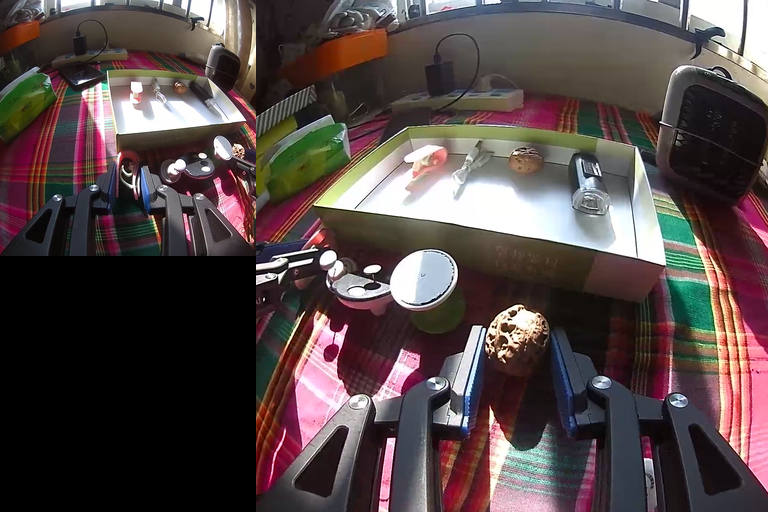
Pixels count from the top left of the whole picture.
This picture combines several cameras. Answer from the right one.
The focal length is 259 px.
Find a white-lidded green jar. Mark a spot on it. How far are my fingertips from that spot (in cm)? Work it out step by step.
Where the fingertips would meet: pixel (517, 339), depth ~ 12.9 cm
White-lidded green jar: pixel (425, 282), depth ~ 11.5 cm
Forward = object depth - fingertip depth = 11.5 - 12.9 = -1.4 cm
Right of the fingertips ~ -4.3 cm
Down from the fingertips ~ -3.1 cm
Total distance = sqrt(forward**2 + right**2 + down**2) = sqrt((-1.4)**2 + (-4.3)**2 + (-3.1)**2) = 5.5 cm
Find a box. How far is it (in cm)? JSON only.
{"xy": [525, 256], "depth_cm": 13.2}
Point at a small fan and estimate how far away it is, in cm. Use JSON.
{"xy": [714, 138], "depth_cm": 16.5}
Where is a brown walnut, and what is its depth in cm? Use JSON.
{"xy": [517, 342], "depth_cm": 10.3}
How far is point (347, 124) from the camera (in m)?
0.41
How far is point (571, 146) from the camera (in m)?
0.22
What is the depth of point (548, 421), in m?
0.10
